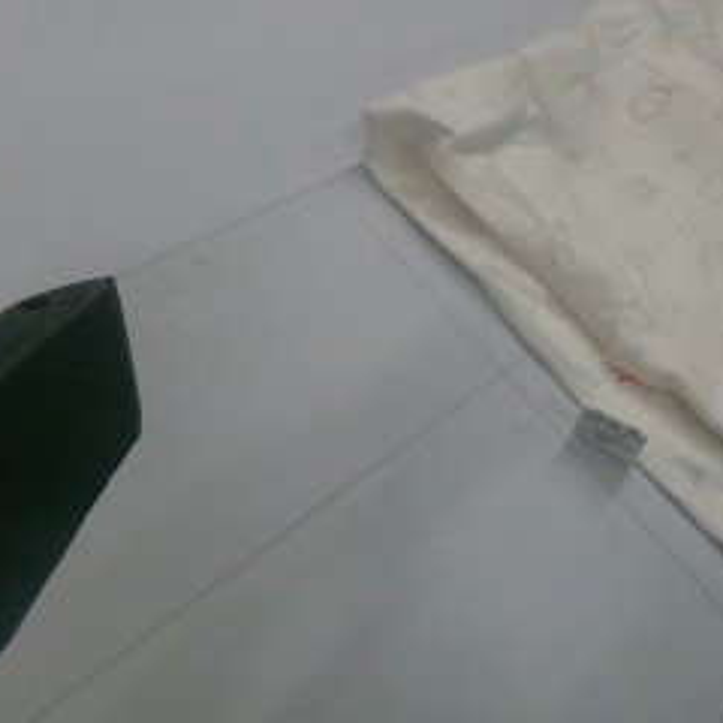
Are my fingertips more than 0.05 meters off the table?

yes

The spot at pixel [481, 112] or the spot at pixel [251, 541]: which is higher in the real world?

the spot at pixel [481, 112]

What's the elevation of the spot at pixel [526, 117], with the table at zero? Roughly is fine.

roughly 0.02 meters

